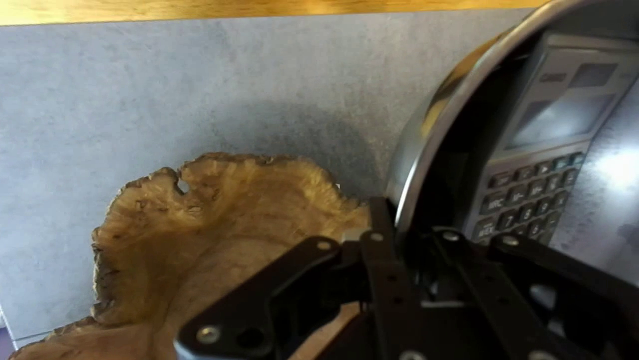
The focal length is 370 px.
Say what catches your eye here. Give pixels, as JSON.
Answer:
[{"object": "calculator", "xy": [544, 145]}]

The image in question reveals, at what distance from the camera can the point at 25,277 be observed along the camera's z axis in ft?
0.91

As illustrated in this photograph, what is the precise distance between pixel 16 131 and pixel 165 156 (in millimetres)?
96

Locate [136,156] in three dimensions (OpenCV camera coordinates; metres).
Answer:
(-0.142, -0.019, 0.280)

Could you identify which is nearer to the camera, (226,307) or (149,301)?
(226,307)

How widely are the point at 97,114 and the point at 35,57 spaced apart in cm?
4.9

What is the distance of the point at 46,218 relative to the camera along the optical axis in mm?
272

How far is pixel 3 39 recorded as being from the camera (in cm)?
23.9

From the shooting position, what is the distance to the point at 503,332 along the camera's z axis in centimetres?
7.6

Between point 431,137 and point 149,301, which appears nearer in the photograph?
point 431,137

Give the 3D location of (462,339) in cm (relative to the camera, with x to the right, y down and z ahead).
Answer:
(3.2, 3.6, 8.4)

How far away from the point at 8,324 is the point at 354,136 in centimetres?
31.3

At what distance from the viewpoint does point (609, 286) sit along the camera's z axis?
9.9 cm

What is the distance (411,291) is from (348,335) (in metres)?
0.02

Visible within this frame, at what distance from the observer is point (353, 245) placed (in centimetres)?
12.6

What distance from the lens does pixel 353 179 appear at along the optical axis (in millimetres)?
343

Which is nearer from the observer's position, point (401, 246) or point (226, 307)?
point (226, 307)

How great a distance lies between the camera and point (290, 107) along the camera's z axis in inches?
12.13
